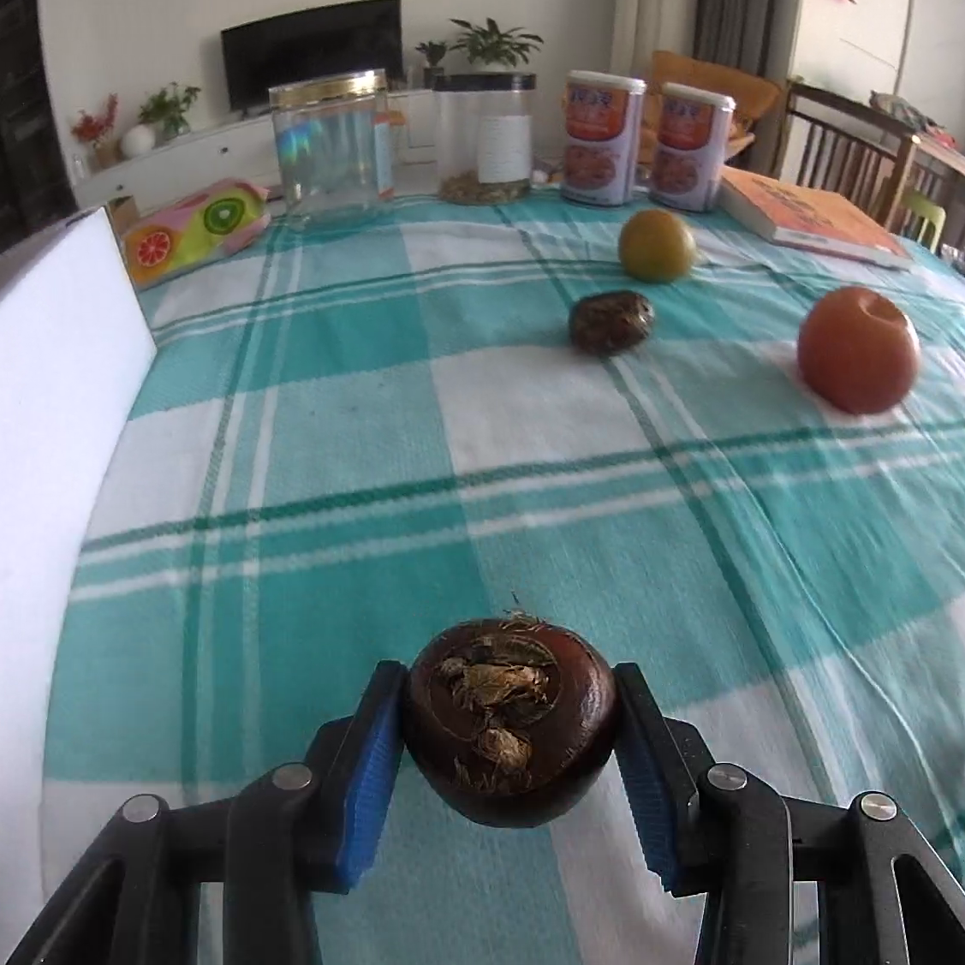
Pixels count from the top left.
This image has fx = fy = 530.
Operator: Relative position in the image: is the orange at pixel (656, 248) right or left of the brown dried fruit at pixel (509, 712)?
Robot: right
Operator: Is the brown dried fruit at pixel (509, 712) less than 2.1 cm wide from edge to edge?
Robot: no
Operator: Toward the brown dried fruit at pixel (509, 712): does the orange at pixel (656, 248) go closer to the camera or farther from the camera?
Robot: closer
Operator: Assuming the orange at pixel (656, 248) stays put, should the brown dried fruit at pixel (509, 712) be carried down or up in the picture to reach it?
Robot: up
